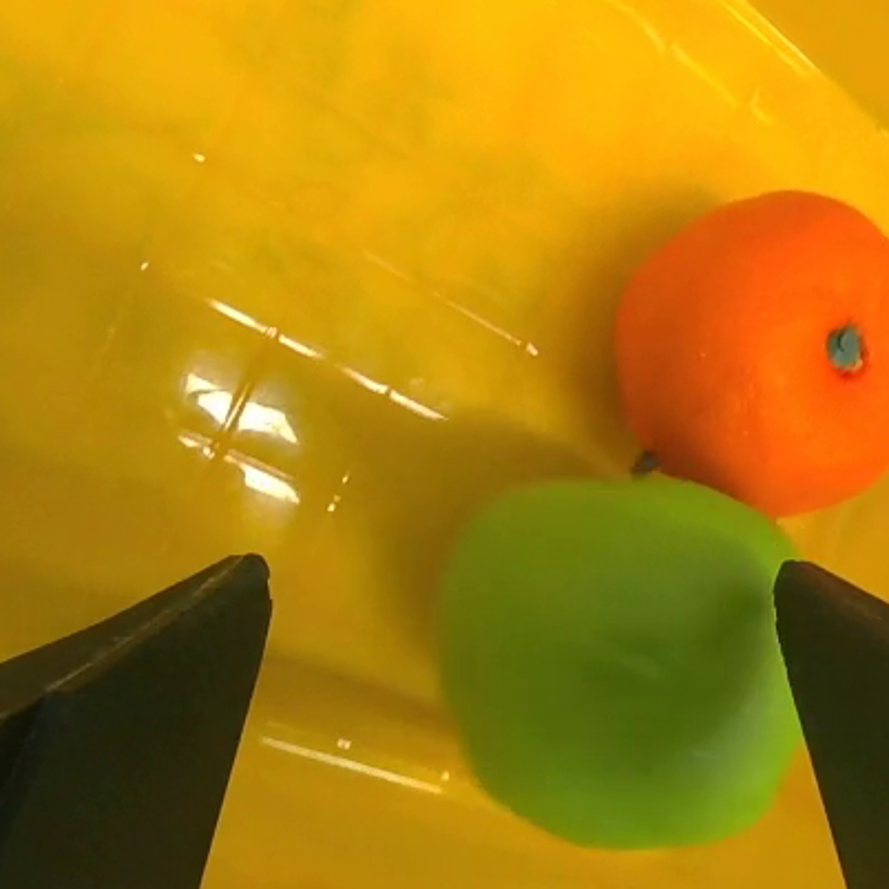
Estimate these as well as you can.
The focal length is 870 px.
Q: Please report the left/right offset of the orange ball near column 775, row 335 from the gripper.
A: Right by 5.1 cm.
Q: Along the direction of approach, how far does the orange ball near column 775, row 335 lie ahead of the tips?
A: 5.4 cm.
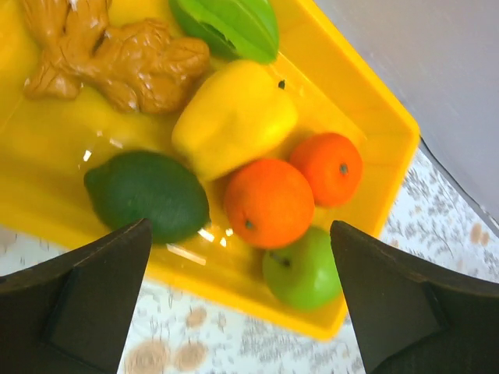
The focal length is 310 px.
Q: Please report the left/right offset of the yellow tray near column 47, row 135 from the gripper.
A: Left by 13.8 cm.
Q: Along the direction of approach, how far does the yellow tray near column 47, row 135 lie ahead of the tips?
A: 8.5 cm.
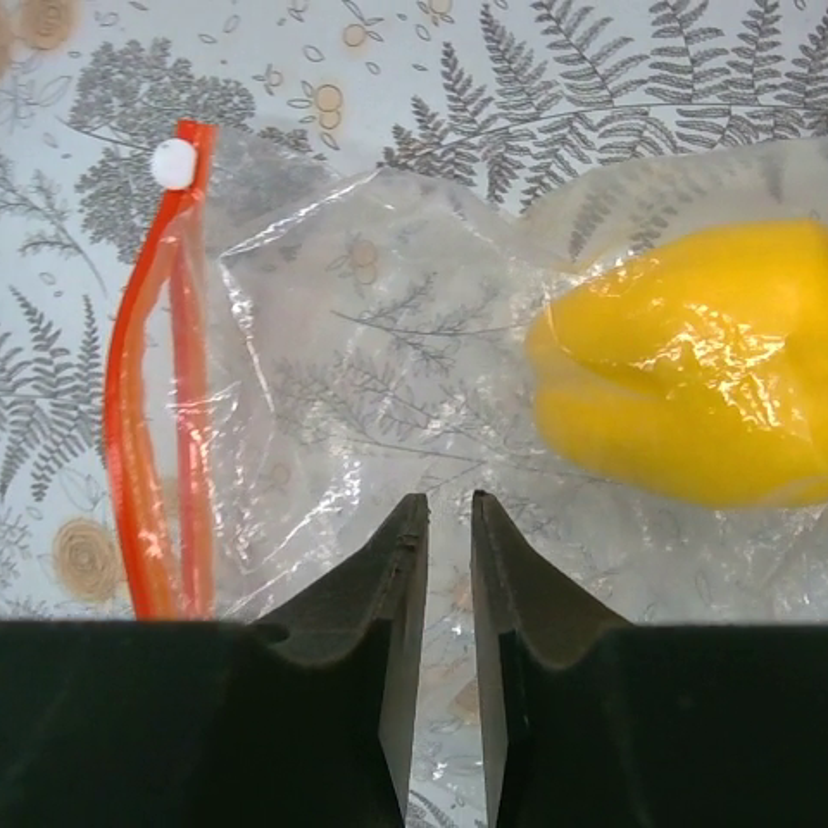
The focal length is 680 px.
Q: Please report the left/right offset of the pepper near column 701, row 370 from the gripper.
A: Right by 5.5 cm.
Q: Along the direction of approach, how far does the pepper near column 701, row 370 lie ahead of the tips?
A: 2.3 cm.
